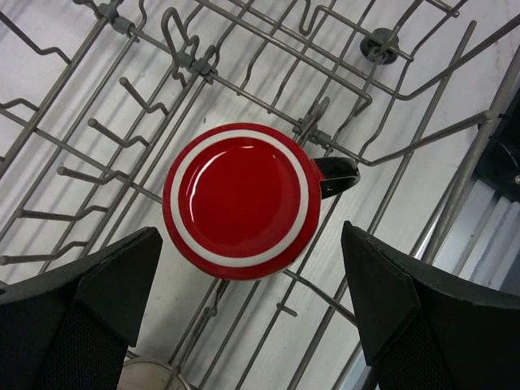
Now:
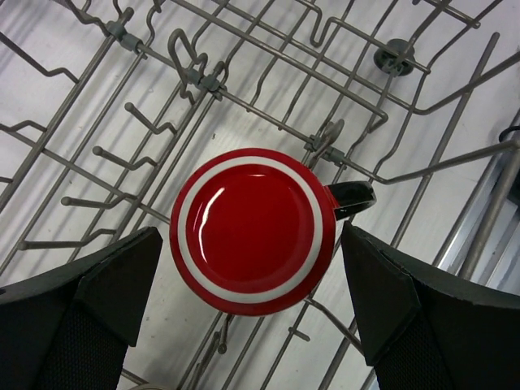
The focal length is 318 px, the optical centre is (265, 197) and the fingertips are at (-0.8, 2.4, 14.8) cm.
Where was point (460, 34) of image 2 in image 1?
[440, 23]
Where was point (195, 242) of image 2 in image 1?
[186, 209]
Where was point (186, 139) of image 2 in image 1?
[177, 121]
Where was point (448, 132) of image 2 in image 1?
[426, 116]
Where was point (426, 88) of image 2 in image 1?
[409, 75]
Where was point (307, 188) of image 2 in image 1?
[294, 159]
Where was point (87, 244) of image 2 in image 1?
[81, 218]
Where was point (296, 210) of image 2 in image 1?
[283, 180]
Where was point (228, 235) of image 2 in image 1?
[220, 203]
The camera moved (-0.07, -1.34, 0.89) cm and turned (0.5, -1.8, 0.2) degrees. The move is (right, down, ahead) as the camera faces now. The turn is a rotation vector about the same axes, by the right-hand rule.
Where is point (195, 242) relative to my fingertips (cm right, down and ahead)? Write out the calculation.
Same point in image 1: (186, 209)
Lens distortion: small
Without the rotation = (186, 209) rotated by (-0.5, 1.8, -0.2) degrees = (197, 212)
Shift in y = 212 - 242 = -30 px
Pixels from centre = 212 - 197 = 15 px
Depth = (focal length × move down - pixels from centre × move ahead) / shift = (318 × (-1.34) - 15 × 0.89) / (-30) = (-426.12 - 13.35) / (-30) = -439.47 / (-30) = 14.6 cm
Right of the camera = (x - centre x) × depth / focal length = (195 - 265) × 14.6 / 318 = -3.2 cm
Down from the camera = (y - centre y) × depth / focal length = (242 - 197) × 14.6 / 318 = 2.1 cm
Offset = (right, down, depth) - fingertips = (-3.2, 2.1, 14.6) - (-0.8, 2.4, 14.8) = (-2.4, -0.3, -0.2) cm
Is that point where the fingertips would close? maybe
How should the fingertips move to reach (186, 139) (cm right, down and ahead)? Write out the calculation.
Same point in image 1: (177, 121)
Lens distortion: small
Without the rotation = (177, 121) rotated by (-0.5, 1.8, -0.2) degrees = (188, 125)
Shift in y = 125 - 139 = -14 px
Pixels from centre = 125 - 197 = -72 px
Depth = (focal length × move down - pixels from centre × move ahead) / shift = (318 × (-1.34) - (-72) × 0.89) / (-14) = (-426.12 - (-64.08)) / (-14) = -362.04 / (-14) = 25.9 cm
Right of the camera = (x - centre x) × depth / focal length = (186 - 265) × 25.9 / 318 = -6.4 cm
Down from the camera = (y - centre y) × depth / focal length = (139 - 197) × 25.9 / 318 = -4.7 cm
Offset = (right, down, depth) - fingertips = (-6.4, -4.7, 25.9) - (-0.8, 2.4, 14.8) = (-5.6, -7.1, 11.1) cm
Is that point where the fingertips would close? no
